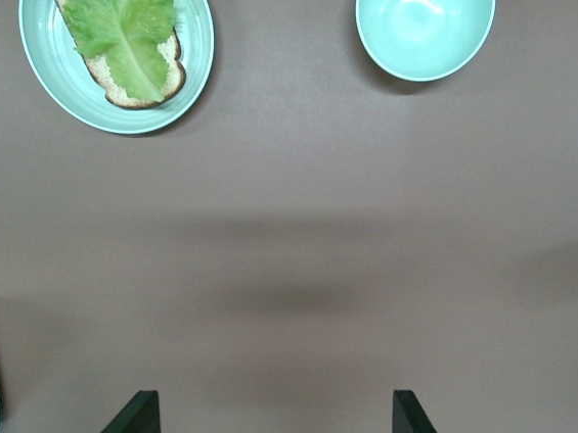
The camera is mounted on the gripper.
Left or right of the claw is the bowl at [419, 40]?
Right.
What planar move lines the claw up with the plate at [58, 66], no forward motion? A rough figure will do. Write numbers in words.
Left twenty-five centimetres / up twenty-four centimetres.
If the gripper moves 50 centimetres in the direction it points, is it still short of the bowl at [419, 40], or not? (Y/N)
N.
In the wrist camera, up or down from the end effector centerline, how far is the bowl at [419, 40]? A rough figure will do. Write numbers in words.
Up twenty-six centimetres.
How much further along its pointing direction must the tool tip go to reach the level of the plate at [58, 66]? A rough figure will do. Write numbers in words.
Twenty-eight centimetres.
